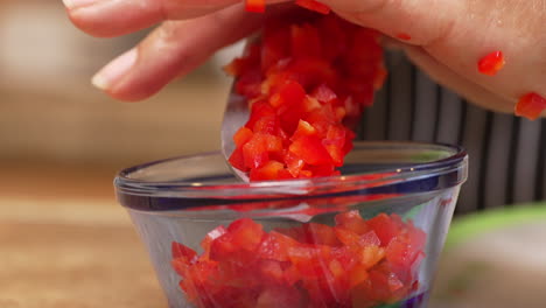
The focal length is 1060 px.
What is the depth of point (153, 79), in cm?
41.9
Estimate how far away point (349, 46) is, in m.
0.389
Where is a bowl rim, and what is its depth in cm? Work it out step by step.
Pixel: (300, 187)
Edges: (118, 190), (464, 162)
Span in pixels = √((464 - 118)² + (190 - 162)²) = 347 px
Real span ≈ 10.4 cm
Depth = focal length · real span / span in pixels = 1060 · 10.4 / 347 = 31.8 cm
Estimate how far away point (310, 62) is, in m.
0.370
